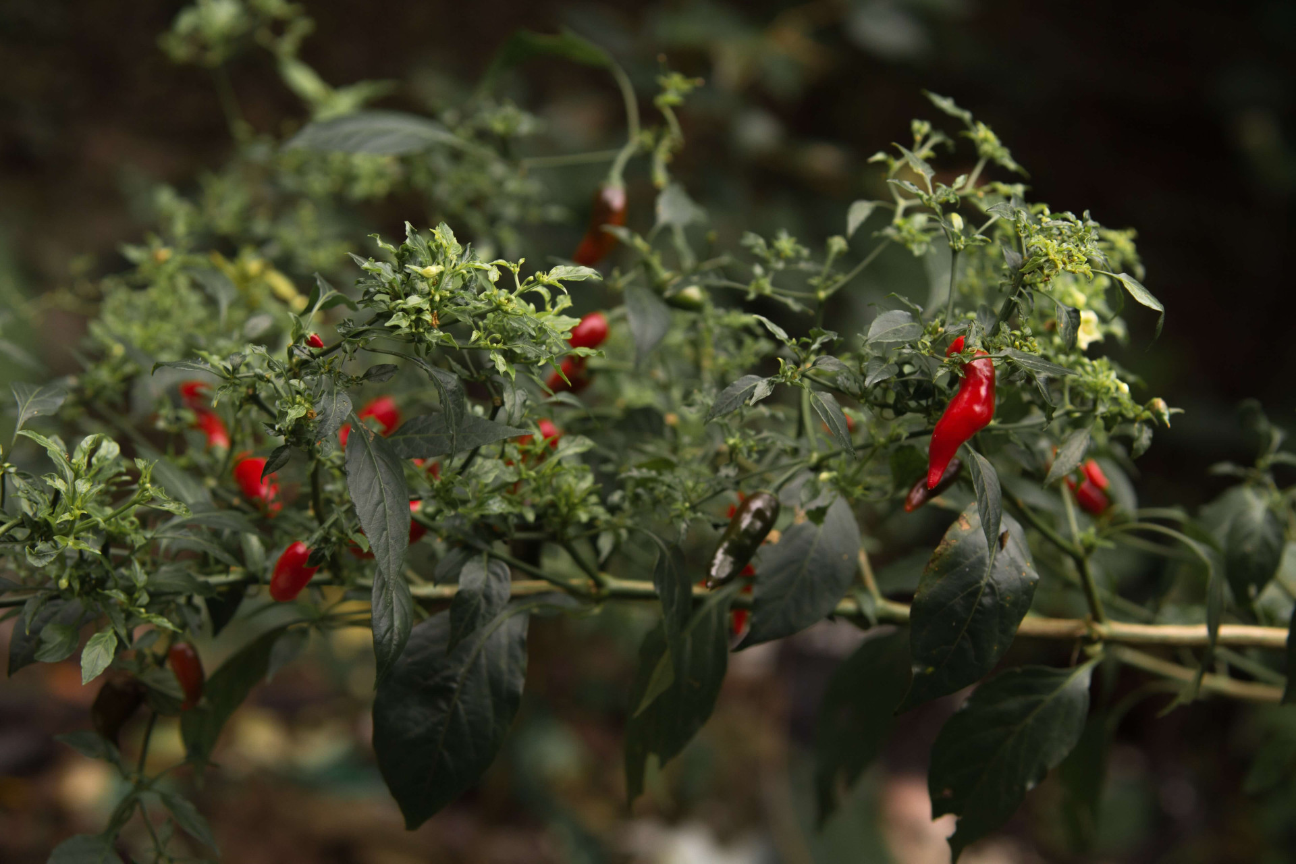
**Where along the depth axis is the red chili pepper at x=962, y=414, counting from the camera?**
278 mm

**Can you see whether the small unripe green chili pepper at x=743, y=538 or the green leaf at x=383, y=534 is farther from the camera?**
The small unripe green chili pepper

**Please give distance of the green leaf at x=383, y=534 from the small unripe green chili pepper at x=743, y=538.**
94 mm

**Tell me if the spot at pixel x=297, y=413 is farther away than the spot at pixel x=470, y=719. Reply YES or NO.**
NO

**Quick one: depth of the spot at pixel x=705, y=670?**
340 mm

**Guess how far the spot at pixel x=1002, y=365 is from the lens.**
284 mm

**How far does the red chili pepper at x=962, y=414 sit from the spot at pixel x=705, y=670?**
110 mm

